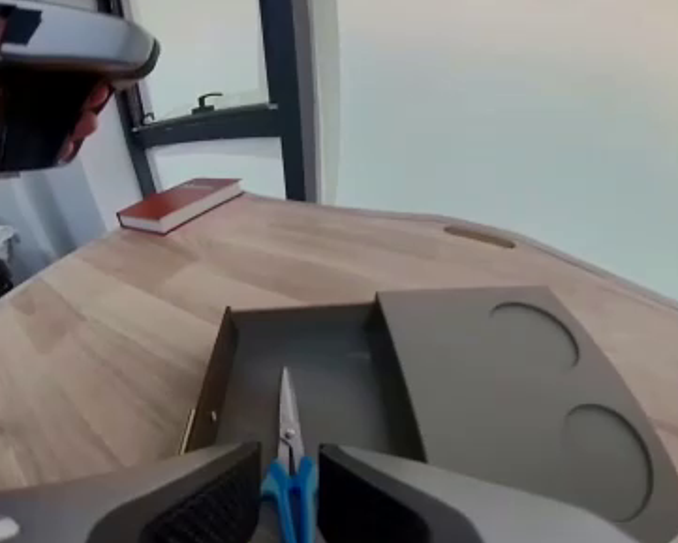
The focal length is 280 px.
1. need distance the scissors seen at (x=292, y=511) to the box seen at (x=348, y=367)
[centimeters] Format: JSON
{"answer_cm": 12.7}
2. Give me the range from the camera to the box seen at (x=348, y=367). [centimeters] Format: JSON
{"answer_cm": 24.1}
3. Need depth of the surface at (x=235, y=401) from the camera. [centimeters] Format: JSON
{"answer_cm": 20.5}
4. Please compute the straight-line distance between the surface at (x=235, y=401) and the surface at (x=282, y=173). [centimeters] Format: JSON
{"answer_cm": 85.6}
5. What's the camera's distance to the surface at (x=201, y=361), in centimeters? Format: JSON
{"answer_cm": 23.5}
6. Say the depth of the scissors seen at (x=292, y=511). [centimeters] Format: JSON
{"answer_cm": 14.0}
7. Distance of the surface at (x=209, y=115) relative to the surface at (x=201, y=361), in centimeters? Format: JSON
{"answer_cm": 97.8}
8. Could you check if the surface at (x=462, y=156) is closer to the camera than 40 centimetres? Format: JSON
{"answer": false}
